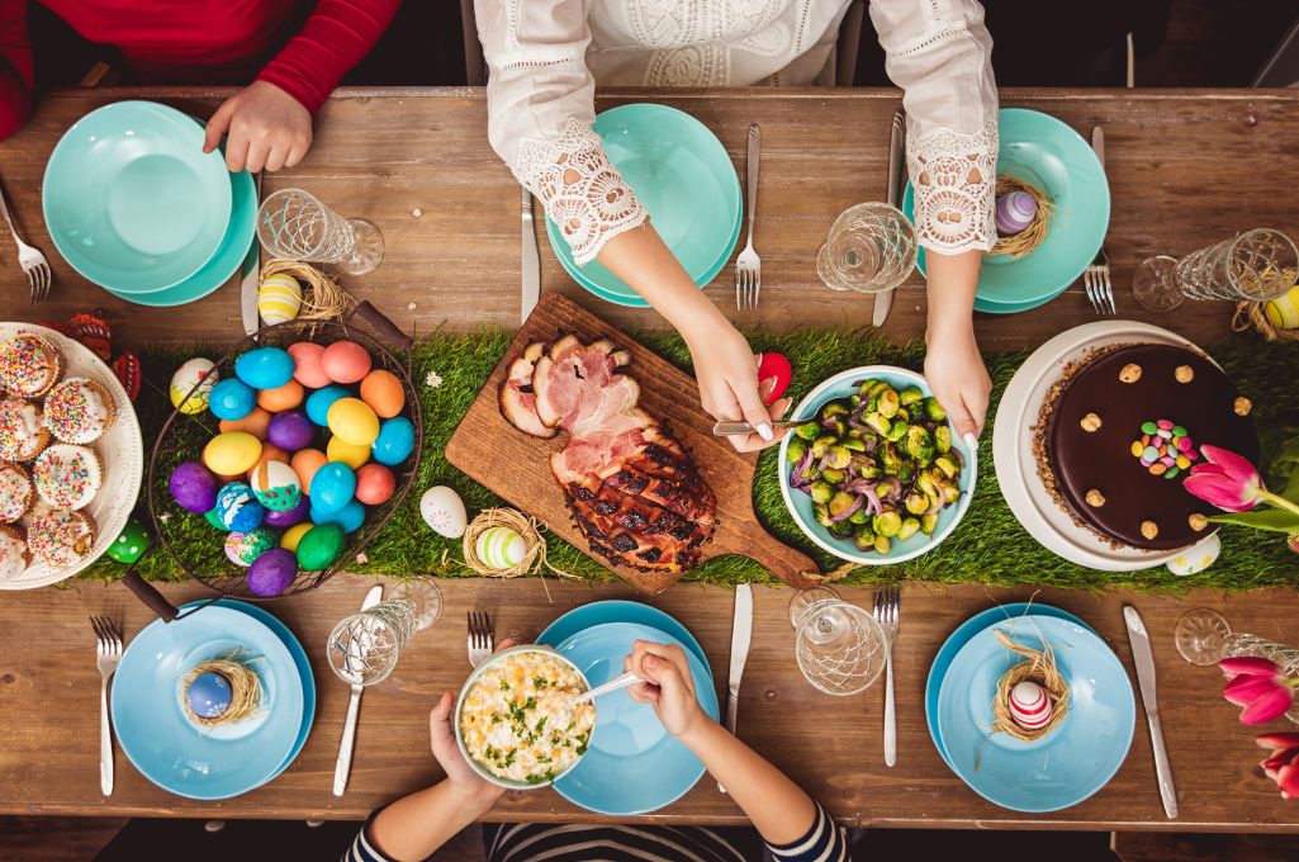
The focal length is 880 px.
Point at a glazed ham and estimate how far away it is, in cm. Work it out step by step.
Pixel: (612, 455)
Endpoints: (534, 346), (690, 567)
Apparent span = sqrt((690 - 534)^2 + (567 - 346)^2) = 271 px
Actual span: about 28.8 cm
Depth = focal length * actual span / apparent span = 880 * 28.8 / 271 = 93.5 cm
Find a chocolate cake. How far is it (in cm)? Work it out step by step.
Pixel: (1138, 441)
Endpoints: (1071, 514), (1213, 365)
Apparent span = sqrt((1213 - 1071)^2 + (514 - 365)^2) = 206 px
Actual span: about 18.7 cm
Depth = focal length * actual span / apparent span = 880 * 18.7 / 206 = 79.9 cm
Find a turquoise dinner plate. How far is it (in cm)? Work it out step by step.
Pixel: (1071, 219)
Endpoints: (1024, 308), (1060, 121)
Apparent span = sqrt((1060 - 1024)^2 + (308 - 121)^2) = 190 px
Actual span: about 20.0 cm
Depth = focal length * actual span / apparent span = 880 * 20.0 / 190 = 92.6 cm
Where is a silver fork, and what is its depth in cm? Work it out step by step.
Pixel: (748, 255)
Endpoints: (745, 309), (755, 122)
Apparent span = sqrt((755 - 745)^2 + (309 - 122)^2) = 187 px
Actual span: about 20.5 cm
Depth = focal length * actual span / apparent span = 880 * 20.5 / 187 = 96.5 cm
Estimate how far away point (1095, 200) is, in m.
0.919
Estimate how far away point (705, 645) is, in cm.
97.7
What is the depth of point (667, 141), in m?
0.952
